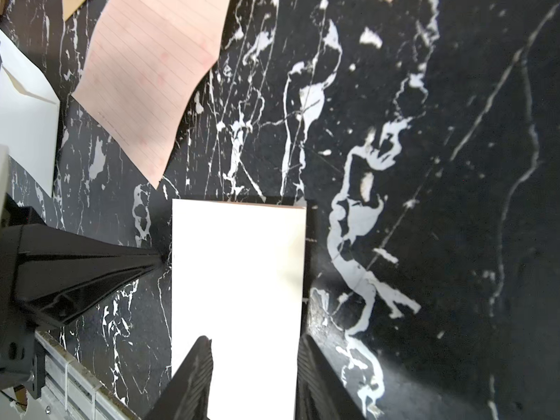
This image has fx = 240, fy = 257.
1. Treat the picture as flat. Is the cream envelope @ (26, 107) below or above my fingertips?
above
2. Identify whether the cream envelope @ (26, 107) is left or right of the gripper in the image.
left
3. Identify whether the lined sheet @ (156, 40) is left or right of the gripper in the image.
left
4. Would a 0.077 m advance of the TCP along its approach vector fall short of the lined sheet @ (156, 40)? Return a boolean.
true
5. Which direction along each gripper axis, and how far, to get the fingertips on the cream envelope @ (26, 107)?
left by 0.297 m, up by 0.067 m and forward by 0.261 m
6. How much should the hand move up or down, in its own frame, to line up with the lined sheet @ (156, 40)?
up by 0.118 m
